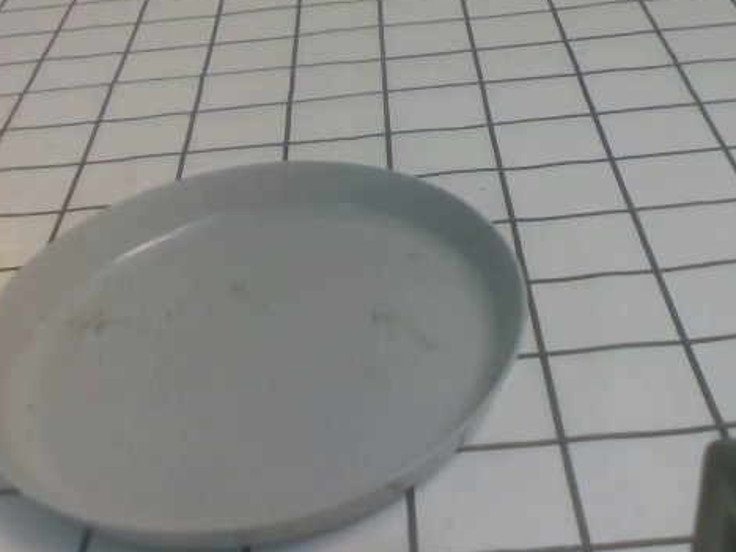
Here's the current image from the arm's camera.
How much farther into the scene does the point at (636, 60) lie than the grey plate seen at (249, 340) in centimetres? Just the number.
13.6
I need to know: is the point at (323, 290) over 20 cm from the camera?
yes
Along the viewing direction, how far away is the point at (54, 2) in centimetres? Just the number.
62.8
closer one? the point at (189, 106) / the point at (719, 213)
point at (719, 213)
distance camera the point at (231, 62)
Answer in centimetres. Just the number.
52.9
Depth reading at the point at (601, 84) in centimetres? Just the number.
46.2
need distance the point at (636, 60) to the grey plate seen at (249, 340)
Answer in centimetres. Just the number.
25.7
